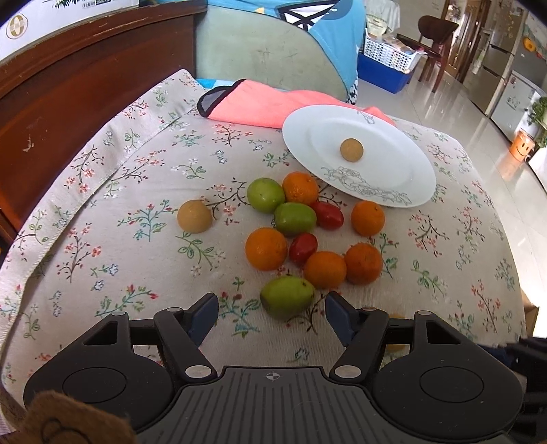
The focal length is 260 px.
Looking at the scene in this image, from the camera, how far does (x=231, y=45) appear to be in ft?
1.287

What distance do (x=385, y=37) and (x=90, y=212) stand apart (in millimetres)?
1886

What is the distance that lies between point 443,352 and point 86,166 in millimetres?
318

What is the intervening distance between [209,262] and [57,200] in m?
0.174

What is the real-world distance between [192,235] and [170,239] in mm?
19

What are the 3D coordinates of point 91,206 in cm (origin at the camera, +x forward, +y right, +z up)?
(21.6, -19.0, 3.1)

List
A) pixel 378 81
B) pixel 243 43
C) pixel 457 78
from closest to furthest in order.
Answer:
pixel 243 43
pixel 378 81
pixel 457 78

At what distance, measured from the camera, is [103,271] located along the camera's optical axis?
17.6cm

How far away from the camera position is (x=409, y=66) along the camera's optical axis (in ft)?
4.080

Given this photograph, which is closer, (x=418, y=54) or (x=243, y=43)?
(x=243, y=43)

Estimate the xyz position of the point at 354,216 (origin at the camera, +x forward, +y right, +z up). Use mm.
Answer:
(216, 70, 17)

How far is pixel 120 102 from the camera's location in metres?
0.269

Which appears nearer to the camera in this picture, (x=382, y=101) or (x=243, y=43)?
(x=243, y=43)

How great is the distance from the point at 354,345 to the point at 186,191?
0.210 m

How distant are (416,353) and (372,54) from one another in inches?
77.43

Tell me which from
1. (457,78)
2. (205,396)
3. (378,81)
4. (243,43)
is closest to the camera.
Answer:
(205,396)

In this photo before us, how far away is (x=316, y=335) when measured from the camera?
16.7cm

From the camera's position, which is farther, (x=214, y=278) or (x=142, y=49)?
(x=142, y=49)

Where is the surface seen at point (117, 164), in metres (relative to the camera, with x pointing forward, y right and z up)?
(0.251, -0.184, 0.084)

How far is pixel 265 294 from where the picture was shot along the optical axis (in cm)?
16.3

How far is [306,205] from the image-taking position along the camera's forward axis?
0.222 m

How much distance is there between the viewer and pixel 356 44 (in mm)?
352

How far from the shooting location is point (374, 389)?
0.171ft
